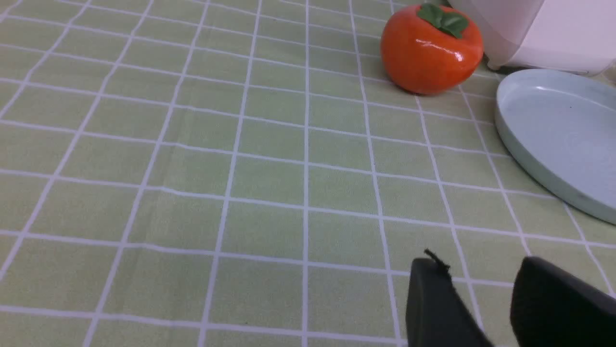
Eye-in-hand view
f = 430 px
**Distance from camera: which is greater, pixel [191, 211] or pixel [464, 31]?**
pixel [464, 31]

**Please give distance of pixel [242, 14] from pixel [388, 113]. Report lengths in cm.**
17.7

**In three-dimensional space, how far apart are pixel [25, 198] and pixel [191, 211] (cm)?**
8.5

**Which is further into the scene, pixel [512, 326] or pixel [242, 14]?**
pixel [242, 14]

